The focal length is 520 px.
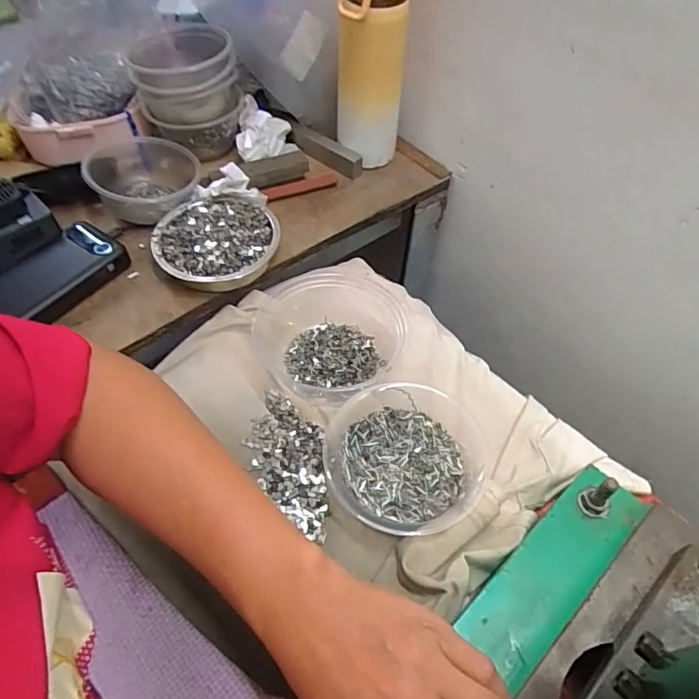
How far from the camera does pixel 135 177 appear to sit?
0.612 metres

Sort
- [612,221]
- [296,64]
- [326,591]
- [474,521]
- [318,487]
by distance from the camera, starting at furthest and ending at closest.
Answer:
[296,64] > [612,221] > [318,487] > [474,521] > [326,591]

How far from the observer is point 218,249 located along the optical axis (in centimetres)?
52.4

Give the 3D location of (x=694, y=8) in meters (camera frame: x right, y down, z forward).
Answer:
(0.241, -0.238, 0.361)

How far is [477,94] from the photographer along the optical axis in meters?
0.576

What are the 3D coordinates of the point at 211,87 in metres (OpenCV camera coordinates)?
(-0.149, -0.283, 0.558)

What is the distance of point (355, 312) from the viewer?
527 millimetres

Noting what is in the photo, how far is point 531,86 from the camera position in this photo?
0.506m

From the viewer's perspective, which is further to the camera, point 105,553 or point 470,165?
point 470,165

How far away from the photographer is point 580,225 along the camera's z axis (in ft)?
1.749

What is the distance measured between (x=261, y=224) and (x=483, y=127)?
0.879 feet

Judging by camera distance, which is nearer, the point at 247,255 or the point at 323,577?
the point at 323,577

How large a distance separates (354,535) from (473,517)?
9.3 cm

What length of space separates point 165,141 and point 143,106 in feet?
0.161

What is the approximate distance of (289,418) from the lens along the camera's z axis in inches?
18.26

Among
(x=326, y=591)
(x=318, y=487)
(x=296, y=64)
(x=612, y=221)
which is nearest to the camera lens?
(x=326, y=591)

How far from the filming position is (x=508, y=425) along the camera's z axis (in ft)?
1.521

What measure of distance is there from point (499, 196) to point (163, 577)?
516mm

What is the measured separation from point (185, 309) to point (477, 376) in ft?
0.948

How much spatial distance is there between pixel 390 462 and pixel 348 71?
0.418 metres

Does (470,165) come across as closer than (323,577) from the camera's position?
No

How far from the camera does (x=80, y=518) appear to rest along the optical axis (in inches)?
15.93

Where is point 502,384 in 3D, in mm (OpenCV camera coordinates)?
(148, 34, 500)
